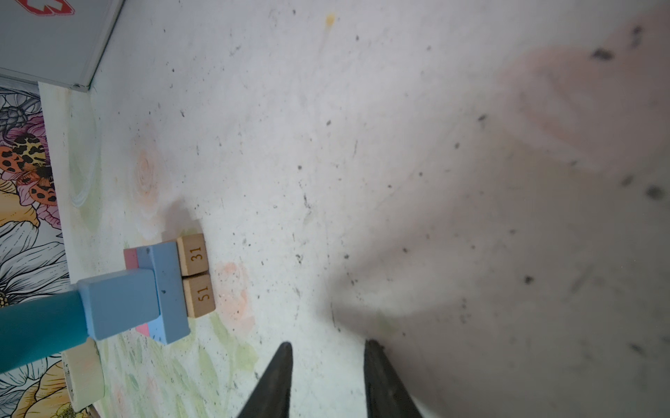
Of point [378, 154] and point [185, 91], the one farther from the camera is point [185, 91].
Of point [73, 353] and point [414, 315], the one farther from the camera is point [73, 353].
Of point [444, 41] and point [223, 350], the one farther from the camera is point [223, 350].
